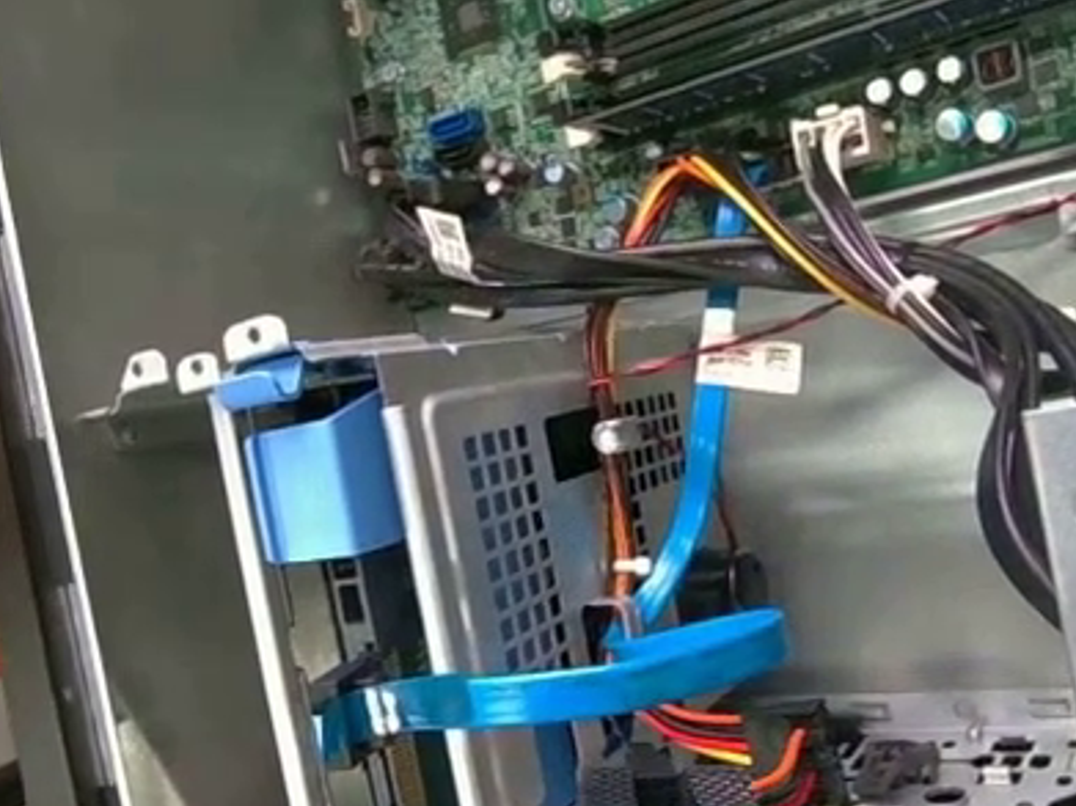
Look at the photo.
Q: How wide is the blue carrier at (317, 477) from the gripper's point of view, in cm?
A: Something like 2.7cm.
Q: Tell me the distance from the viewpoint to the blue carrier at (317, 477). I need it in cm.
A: Maybe 20.8cm.
